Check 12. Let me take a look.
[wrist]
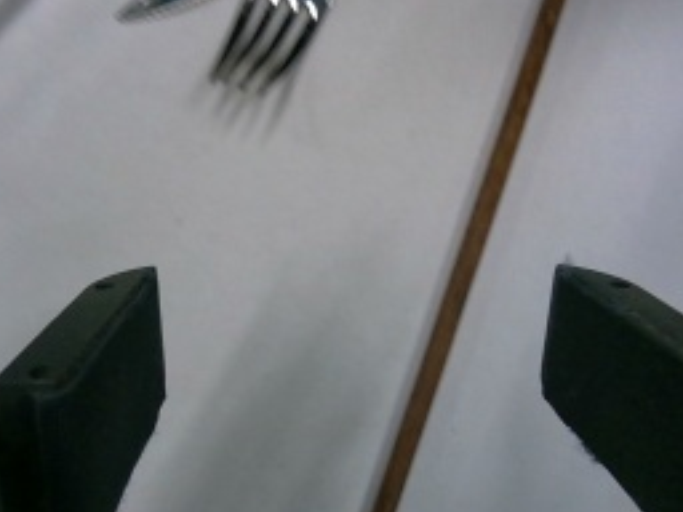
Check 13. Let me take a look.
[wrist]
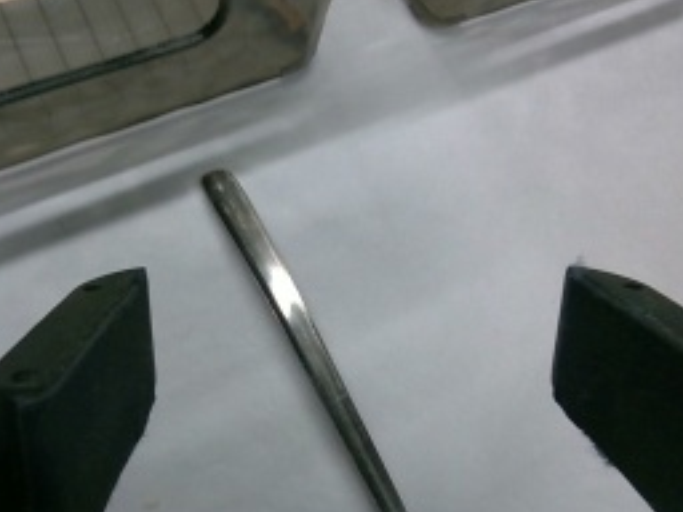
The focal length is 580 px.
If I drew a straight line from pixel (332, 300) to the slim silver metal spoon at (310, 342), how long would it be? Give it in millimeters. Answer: 13
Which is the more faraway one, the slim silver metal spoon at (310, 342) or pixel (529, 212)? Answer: pixel (529, 212)
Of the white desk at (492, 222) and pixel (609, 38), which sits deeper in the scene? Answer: pixel (609, 38)
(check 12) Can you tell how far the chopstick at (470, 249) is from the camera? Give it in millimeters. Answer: 158
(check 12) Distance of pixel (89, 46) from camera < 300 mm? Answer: Yep
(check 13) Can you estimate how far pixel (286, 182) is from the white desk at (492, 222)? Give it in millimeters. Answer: 62
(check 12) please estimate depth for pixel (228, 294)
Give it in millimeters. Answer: 145
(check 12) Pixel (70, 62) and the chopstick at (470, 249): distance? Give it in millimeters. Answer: 123
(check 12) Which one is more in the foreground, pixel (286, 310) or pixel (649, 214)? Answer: pixel (286, 310)
